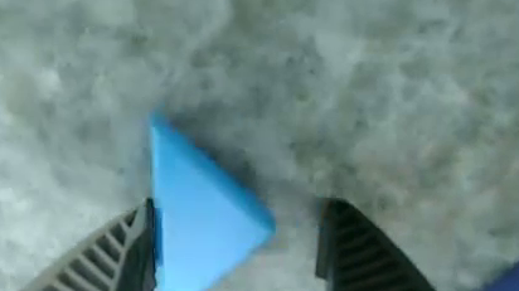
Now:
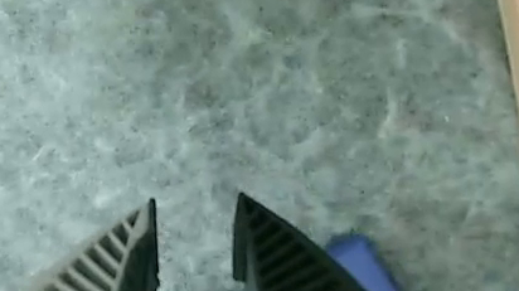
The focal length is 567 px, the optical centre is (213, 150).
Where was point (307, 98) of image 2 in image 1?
[445, 112]
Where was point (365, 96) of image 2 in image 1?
out of view
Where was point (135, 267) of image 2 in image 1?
on the gripper
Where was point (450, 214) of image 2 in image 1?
out of view
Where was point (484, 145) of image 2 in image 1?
out of view
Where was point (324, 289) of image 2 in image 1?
on the gripper
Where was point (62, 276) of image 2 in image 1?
on the gripper
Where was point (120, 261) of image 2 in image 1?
on the gripper
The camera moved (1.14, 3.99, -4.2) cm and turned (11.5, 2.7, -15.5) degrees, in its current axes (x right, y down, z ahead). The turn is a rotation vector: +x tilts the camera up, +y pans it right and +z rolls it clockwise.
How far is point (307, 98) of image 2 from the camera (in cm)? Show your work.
In image 1: (445, 112)
Lens distortion: small
Without the rotation = (445, 112) rotated by (-11.5, -2.7, 15.5) degrees = (405, 285)
Parallax in y = 285 - 98 = 187 px
Pixels from centre = 285 - 150 = 135 px
Depth = (focal length * move down - pixels from centre * move ahead) / parallax = (567 * 3.99 - 135 * (-4.2)) / 187 = (2262.33 - (-567)) / 187 = 2829.33 / 187 = 15.1 cm
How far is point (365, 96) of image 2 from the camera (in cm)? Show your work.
In image 1: out of view, so can't triangulate
Estimated depth: about 15.1 cm
